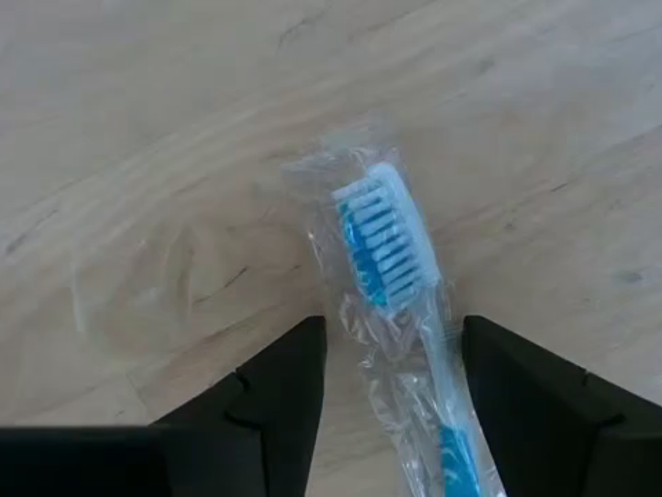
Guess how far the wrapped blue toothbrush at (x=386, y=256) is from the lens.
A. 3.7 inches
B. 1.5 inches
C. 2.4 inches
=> A
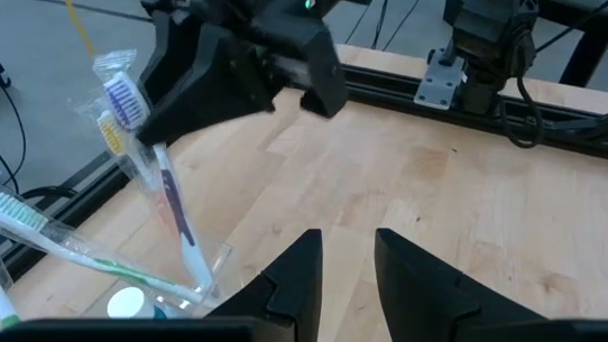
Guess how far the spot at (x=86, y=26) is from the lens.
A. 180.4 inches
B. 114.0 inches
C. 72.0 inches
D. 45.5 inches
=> B
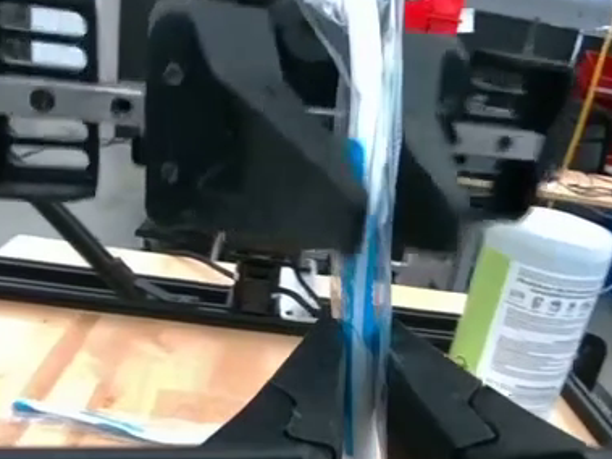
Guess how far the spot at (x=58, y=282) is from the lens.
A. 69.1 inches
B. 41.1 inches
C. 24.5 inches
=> C
